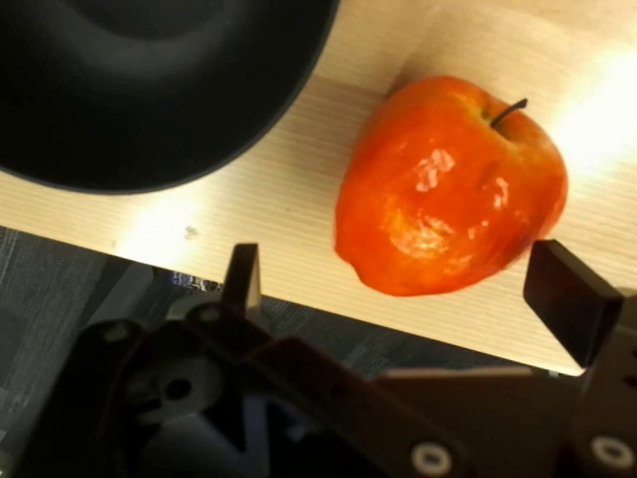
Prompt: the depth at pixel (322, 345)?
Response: ~1.509 meters

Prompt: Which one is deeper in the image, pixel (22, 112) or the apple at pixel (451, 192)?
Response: pixel (22, 112)

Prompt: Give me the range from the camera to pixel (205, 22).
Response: ~0.199 meters

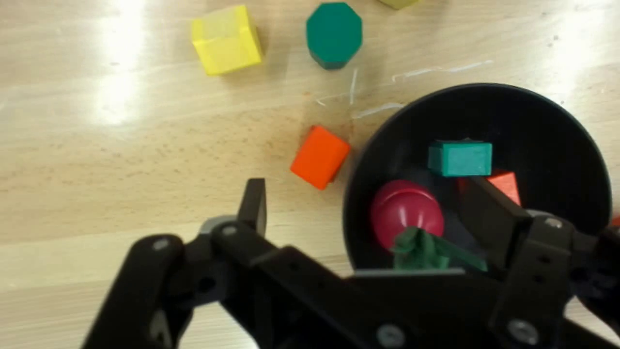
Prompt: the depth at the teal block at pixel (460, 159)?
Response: ~0.252 meters

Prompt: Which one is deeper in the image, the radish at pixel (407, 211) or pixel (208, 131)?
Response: pixel (208, 131)

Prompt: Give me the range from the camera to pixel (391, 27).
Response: ~0.272 meters

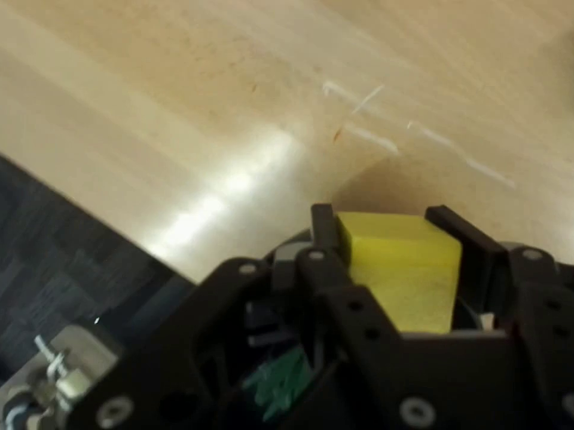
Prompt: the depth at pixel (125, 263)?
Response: ~2.022 meters

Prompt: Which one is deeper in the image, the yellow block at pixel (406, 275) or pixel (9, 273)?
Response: pixel (9, 273)

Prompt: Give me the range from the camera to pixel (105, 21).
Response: ~0.335 meters

